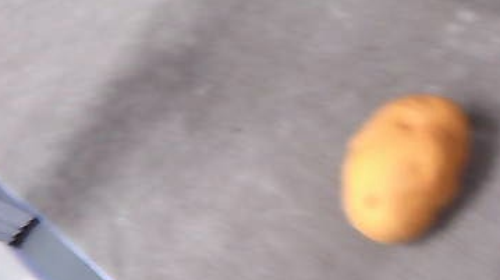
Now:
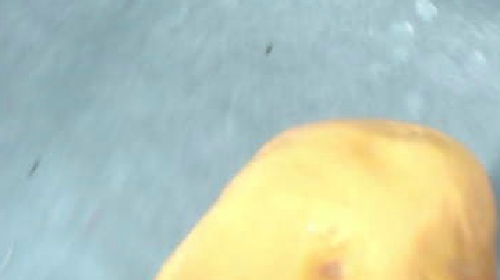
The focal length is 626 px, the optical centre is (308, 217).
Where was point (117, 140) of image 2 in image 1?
[284, 109]
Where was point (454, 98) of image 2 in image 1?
[483, 64]
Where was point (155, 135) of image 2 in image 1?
[306, 104]
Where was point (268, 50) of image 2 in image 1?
[373, 50]
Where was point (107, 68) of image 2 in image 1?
[279, 70]
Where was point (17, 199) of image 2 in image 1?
[227, 147]
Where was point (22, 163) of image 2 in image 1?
[230, 127]
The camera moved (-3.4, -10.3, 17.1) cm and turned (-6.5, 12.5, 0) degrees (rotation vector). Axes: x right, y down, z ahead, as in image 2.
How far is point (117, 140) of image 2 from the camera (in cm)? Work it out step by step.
Same point in image 1: (284, 109)
Lens distortion: small
With the camera's turn undone = (284, 109) rotated by (6.5, -12.5, 0) degrees = (141, 29)
Disparity in y = 29 - 140 = -111 px
Pixels from centre = 29 - 217 = -188 px
Depth = (focal length * move down - pixels from centre * move ahead) / disparity = (626 * (-10.3) - (-188) * 17.1) / (-111) = (-6447.8 - (-3214.8)) / (-111) = -3233 / (-111) = 29.1 cm
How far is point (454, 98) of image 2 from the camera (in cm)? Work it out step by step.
Same point in image 1: (483, 64)
Lens distortion: small
With the camera's turn undone = (483, 64) rotated by (6.5, -12.5, 0) degrees = (345, -7)
Disparity in x = 345 - 454 = -109 px
Pixels from centre = 345 - 308 = 37 px
Depth = (focal length * move right - pixels from centre * move ahead) / disparity = (626 * (-3.4) - 37 * 17.1) / (-109) = (-2128.4 - 632.7) / (-109) = -2761.1 / (-109) = 25.3 cm
